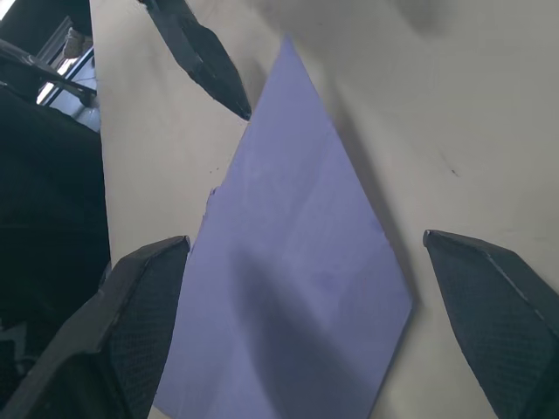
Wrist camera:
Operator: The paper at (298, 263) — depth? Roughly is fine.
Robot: The paper at (298, 263) sits about 0.12 meters away.
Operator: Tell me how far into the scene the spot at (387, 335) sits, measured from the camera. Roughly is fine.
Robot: Looks like 0.10 meters.
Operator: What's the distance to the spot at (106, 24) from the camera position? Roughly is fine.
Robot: About 0.33 meters.
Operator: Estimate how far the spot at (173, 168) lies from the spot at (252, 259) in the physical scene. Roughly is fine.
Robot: Around 0.10 meters.
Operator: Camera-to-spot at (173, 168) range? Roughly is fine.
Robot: Roughly 0.20 meters.
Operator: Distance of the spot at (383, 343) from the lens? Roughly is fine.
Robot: 0.10 meters from the camera.
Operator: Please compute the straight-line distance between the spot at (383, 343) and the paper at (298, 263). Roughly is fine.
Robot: Roughly 0.04 meters.
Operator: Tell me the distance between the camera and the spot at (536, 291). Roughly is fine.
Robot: Depth: 0.06 meters.
